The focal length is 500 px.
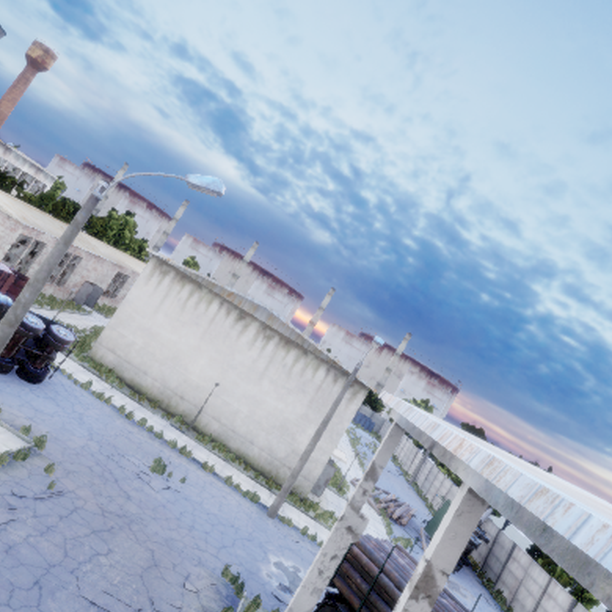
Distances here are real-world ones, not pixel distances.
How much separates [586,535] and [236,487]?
79.4 ft

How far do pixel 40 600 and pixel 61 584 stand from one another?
2.93 feet

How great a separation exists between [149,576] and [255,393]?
54.9 feet

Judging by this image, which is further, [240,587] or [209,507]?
[209,507]

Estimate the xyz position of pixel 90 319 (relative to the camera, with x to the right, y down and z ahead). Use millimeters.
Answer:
(-19340, 1099, 44495)

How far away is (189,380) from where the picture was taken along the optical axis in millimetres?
31889

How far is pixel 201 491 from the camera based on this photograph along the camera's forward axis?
23.5m

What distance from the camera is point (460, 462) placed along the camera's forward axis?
858 centimetres

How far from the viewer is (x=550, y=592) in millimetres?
34122

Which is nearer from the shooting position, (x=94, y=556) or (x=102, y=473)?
(x=94, y=556)

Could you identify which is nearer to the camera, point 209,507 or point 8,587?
point 8,587

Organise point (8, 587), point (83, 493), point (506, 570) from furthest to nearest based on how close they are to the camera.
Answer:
point (506, 570) > point (83, 493) > point (8, 587)

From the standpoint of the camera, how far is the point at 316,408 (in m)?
31.7

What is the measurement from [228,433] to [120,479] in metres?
12.1

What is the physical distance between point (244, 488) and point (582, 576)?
961 inches

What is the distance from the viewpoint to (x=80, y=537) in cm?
1502

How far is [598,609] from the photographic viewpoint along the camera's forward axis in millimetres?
61750

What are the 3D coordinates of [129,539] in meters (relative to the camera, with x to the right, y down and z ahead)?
(-5.68, 7.41, 16.47)

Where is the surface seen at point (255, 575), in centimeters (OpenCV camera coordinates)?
(-193, 992, 1934)

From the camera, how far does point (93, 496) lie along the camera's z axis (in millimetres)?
17496

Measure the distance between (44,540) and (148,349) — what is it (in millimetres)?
18734

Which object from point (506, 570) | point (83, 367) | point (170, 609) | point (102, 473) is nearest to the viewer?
point (170, 609)

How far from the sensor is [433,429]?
937cm
